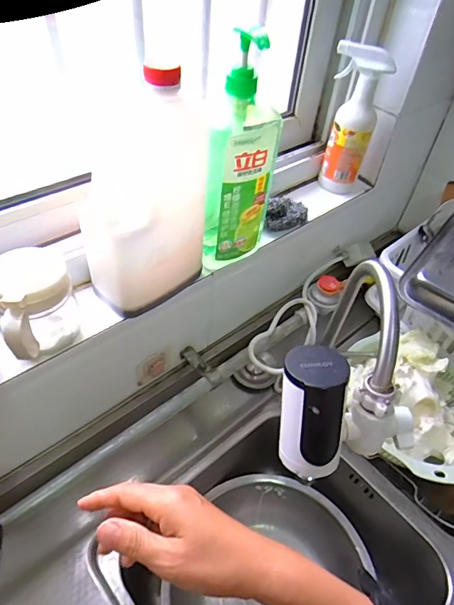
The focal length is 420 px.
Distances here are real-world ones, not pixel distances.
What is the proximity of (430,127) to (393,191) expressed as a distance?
0.151 meters

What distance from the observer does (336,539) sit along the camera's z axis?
727 mm

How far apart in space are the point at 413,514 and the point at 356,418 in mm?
333

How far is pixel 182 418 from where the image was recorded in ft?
2.645

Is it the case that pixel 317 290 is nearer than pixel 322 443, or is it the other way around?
pixel 322 443

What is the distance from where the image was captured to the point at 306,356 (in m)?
0.441

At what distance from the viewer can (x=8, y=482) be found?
617 mm

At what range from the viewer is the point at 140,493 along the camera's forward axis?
12.87 inches

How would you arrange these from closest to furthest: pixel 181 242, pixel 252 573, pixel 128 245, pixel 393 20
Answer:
pixel 252 573, pixel 128 245, pixel 181 242, pixel 393 20

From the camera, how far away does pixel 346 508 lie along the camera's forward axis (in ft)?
2.431

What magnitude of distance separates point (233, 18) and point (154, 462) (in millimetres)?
832

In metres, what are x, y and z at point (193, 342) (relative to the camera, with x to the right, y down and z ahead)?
(-0.056, 0.067, 0.712)

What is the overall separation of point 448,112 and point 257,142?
24.26 inches

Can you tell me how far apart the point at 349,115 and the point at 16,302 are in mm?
630

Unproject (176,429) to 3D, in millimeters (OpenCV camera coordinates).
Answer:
(-95, 237, 787)

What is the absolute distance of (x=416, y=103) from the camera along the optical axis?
0.931 m

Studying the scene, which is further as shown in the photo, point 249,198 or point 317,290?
point 317,290

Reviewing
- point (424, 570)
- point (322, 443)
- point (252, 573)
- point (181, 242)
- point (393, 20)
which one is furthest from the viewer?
point (393, 20)

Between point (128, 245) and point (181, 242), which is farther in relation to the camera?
point (181, 242)

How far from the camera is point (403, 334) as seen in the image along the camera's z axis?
30.94 inches

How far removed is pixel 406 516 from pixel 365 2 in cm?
85.6

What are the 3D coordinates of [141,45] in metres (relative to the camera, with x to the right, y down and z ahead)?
(-0.124, -0.375, 0.614)

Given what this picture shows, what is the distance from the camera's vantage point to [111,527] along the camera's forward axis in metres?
0.307
